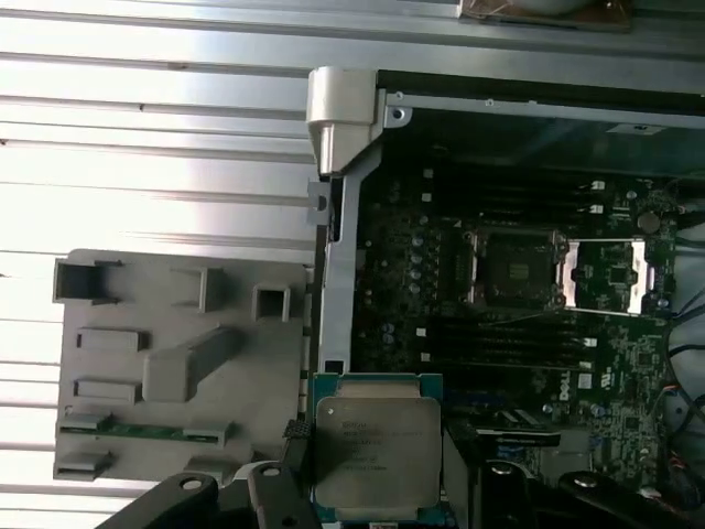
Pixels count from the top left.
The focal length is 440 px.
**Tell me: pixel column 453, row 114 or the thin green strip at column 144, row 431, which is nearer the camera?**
Pixel column 453, row 114.

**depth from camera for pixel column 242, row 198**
401mm.

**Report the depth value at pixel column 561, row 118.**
243mm.

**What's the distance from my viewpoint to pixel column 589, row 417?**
391mm.

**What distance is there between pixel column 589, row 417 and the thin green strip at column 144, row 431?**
400mm.

